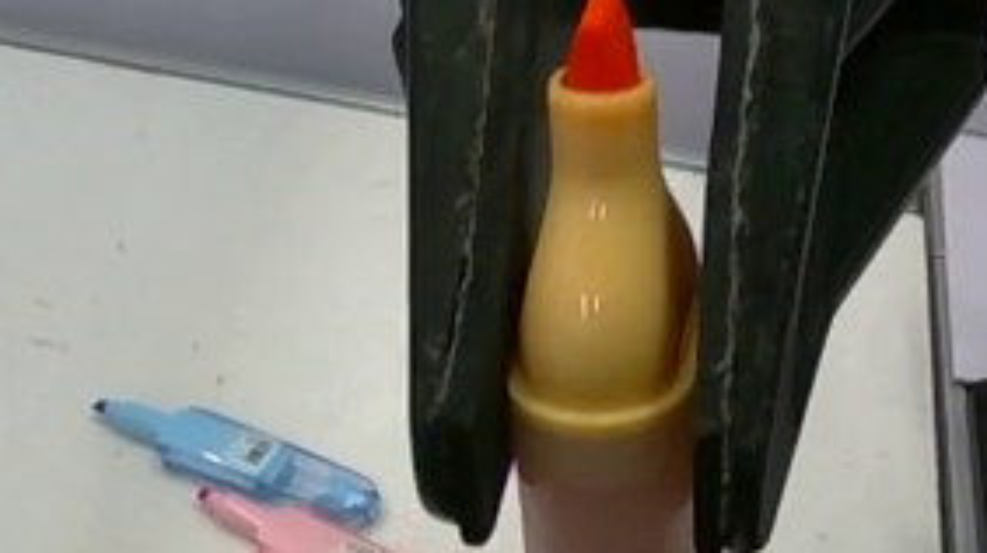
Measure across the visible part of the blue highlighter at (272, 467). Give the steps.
Physical span ≈ 11.9 cm
Edges: (92, 408), (381, 504)
Span in pixels = sqrt((381 - 92)^2 + (504 - 408)^2) = 305 px
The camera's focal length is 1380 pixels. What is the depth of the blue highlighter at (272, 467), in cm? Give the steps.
Distance = focal length * physical span / span in pixels = 1380 * 11.9 / 305 = 53.8 cm
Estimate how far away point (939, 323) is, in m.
0.65
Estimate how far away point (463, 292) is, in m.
0.10
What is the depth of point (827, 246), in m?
0.12
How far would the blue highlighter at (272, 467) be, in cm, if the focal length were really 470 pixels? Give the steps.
Distance = focal length * physical span / span in pixels = 470 * 11.9 / 305 = 18.3 cm
